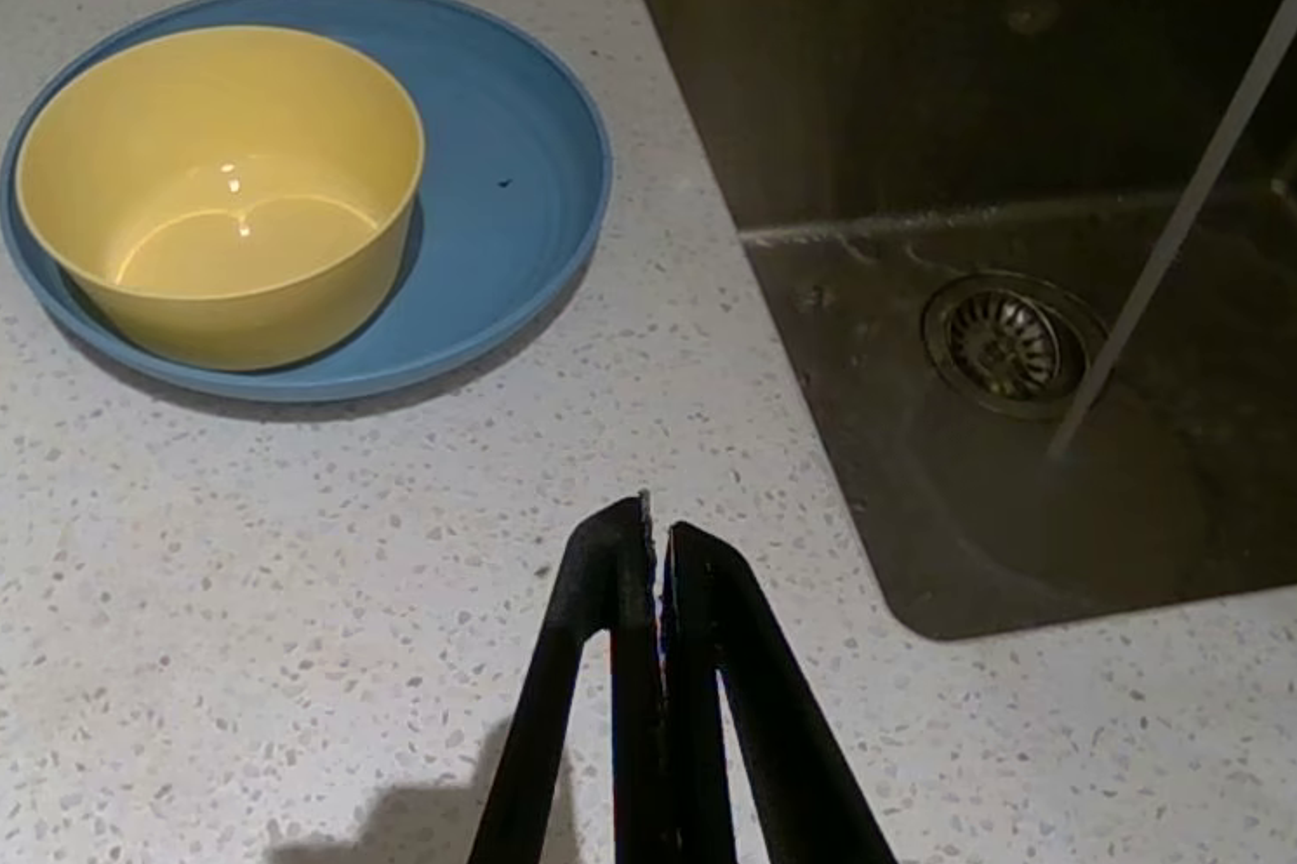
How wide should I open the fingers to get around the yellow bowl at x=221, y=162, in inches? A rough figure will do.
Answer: That'd be about 5 in.
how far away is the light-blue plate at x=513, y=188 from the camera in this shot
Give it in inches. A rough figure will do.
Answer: It's 15 in away.
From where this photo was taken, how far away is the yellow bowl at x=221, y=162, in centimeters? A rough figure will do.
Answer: About 37 cm.
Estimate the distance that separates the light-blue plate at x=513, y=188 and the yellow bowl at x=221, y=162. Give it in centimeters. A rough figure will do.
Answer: Close to 10 cm.
